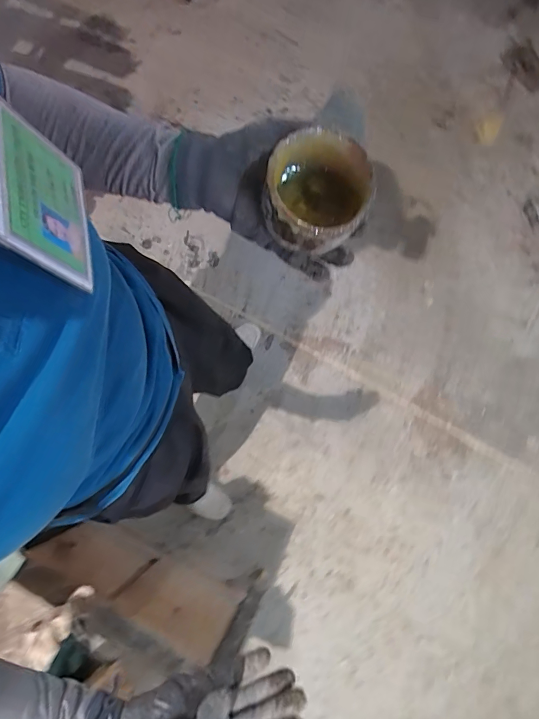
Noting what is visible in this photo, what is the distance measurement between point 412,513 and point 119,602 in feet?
2.80

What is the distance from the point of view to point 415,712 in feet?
3.66

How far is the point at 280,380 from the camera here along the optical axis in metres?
1.31

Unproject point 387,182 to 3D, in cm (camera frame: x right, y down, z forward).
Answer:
(42.4, -63.7, 150.0)

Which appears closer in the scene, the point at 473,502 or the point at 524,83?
the point at 473,502

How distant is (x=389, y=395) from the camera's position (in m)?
1.30

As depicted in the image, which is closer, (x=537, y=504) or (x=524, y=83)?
(x=537, y=504)

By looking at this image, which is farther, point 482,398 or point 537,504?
point 482,398

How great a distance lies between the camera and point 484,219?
4.720ft

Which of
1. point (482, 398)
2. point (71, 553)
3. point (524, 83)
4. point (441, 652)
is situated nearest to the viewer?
point (71, 553)

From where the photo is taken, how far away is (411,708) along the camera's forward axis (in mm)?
1117

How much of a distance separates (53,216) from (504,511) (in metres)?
1.38

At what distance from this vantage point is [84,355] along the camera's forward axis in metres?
0.26

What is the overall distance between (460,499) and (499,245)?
870 mm

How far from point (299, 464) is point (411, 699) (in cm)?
67.9

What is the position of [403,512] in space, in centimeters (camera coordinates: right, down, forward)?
(39.1, 44.5, 121.6)

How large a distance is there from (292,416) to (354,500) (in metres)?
0.31

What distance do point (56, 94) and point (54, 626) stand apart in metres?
0.73

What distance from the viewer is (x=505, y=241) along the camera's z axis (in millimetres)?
1436

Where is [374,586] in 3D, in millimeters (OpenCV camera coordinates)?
(299, 643, 1181)

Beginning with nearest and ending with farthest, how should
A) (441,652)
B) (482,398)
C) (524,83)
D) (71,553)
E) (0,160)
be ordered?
(0,160) → (71,553) → (441,652) → (482,398) → (524,83)

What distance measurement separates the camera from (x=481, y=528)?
4.011 feet

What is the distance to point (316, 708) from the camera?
1122mm
